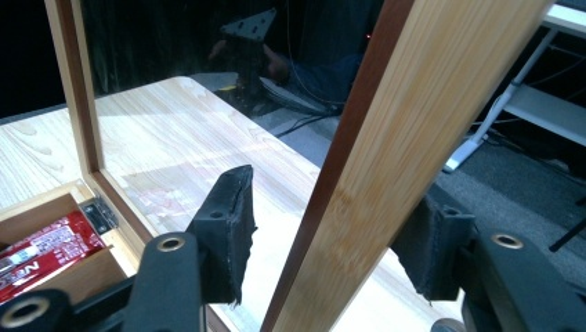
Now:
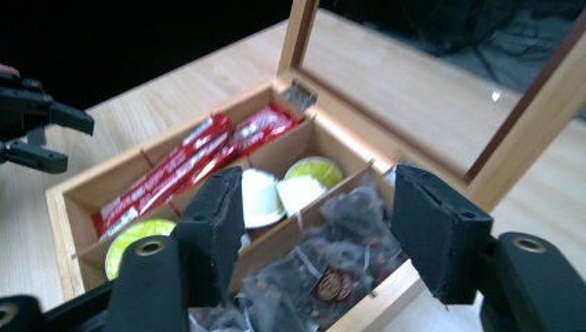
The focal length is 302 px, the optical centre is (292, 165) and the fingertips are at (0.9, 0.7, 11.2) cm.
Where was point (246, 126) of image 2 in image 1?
[21, 250]
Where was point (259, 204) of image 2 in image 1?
out of view
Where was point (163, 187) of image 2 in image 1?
out of view
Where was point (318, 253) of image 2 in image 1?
out of view
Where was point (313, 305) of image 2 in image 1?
out of view
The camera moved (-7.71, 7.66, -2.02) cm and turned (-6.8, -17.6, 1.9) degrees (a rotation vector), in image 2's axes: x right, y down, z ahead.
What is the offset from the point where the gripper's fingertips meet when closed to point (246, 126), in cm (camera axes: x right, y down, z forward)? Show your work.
Same point in image 1: (21, 250)
Lens distortion: small
With the camera's turn undone = (21, 250) rotated by (6.8, 17.6, -1.9) degrees = (161, 206)
Parallax in x = 161 - 246 = -85 px
Pixels from centre = 161 - 292 = -131 px
Depth = (focal length * move right - pixels from centre * move ahead) / parallax = (302 * (-7.71) - (-131) * (-2.02)) / (-85) = (-2328.42 - 264.62) / (-85) = -2593.04 / (-85) = 30.5 cm
Right of the camera = (x - centre x) * depth / focal length = (246 - 292) * 30.5 / 302 = -4.6 cm
Down from the camera = (y - centre y) * depth / focal length = (126 - 165) * 30.5 / 302 = -3.9 cm
Offset = (right, down, depth) - fingertips = (-4.6, -3.9, 30.5) - (0.9, 0.7, 11.2) = (-5.5, -4.6, 19.3) cm
Between the fingers? no
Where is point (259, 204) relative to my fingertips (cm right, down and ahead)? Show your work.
Same point in image 1: out of view, so can't triangulate
Depth by eye ≈ 22.4 cm
Right of the camera = (x - centre x) * depth / focal length = (259 - 292) * 22.4 / 302 = -2.4 cm
Down from the camera = (y - centre y) * depth / focal length = (204 - 165) * 22.4 / 302 = 2.9 cm
Offset = (right, down, depth) - fingertips = (-2.4, 2.9, 22.4) - (0.9, 0.7, 11.2) = (-3.3, 2.2, 11.2) cm
Between the fingers? no
